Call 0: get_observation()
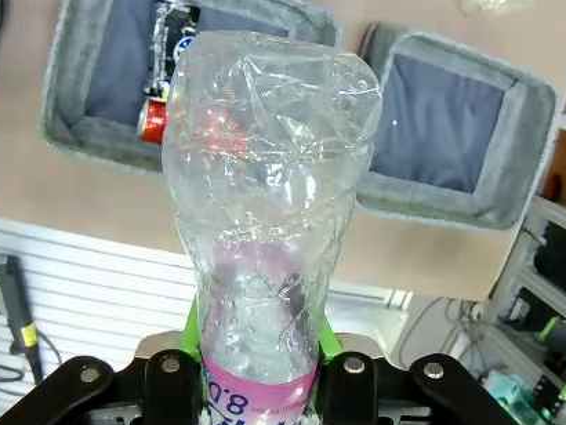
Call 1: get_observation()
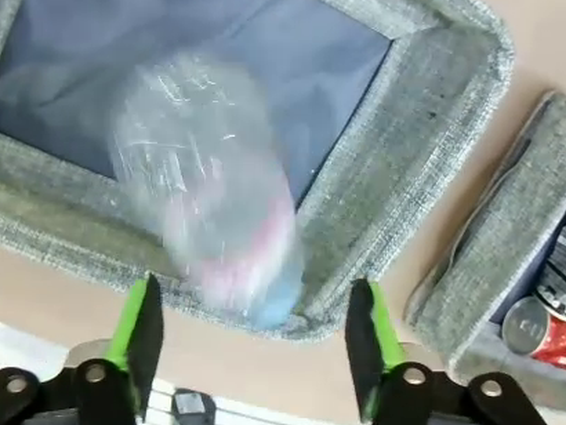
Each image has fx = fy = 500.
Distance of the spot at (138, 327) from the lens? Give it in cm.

12.2 centimeters

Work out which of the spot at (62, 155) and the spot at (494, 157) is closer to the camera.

The spot at (62, 155)

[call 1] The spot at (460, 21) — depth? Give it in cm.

25.0 centimeters

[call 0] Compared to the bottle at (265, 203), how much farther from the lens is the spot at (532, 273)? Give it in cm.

170.1 centimeters

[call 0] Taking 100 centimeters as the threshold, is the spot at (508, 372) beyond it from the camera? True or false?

True

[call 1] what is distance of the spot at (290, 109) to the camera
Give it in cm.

30.4 centimeters

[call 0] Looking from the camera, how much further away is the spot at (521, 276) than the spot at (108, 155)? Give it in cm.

132.1 centimeters

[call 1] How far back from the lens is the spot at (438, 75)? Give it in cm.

28.6 centimeters

